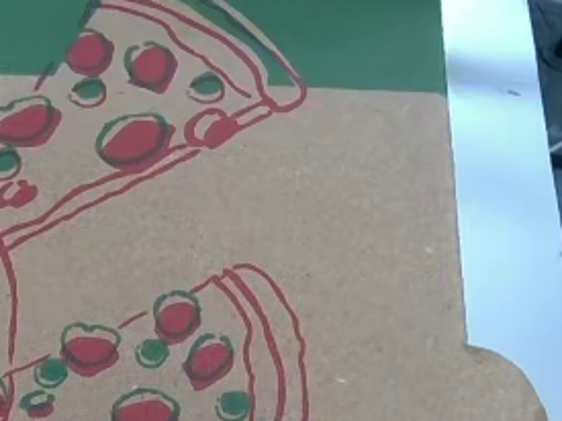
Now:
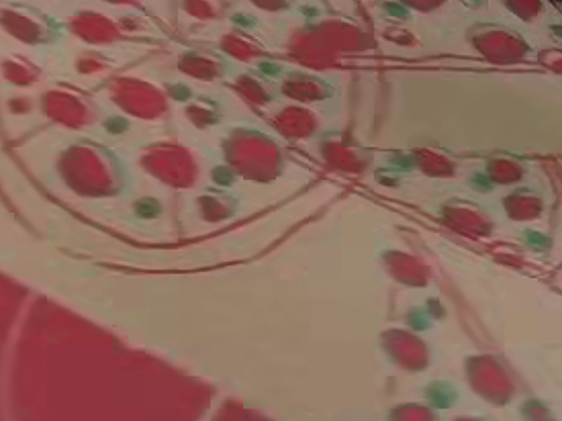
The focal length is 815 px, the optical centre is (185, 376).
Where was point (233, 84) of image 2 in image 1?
out of view
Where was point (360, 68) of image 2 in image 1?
out of view
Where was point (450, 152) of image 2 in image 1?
[107, 327]
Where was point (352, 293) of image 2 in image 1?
out of view
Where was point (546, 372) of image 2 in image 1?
out of view
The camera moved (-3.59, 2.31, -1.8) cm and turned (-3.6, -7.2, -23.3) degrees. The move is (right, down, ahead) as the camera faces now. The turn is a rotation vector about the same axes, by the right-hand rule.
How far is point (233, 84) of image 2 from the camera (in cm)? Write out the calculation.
In image 1: out of view, so can't triangulate
Depth ≈ 13.5 cm
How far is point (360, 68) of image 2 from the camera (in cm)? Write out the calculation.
In image 1: out of view, so can't triangulate
Depth ≈ 14.4 cm
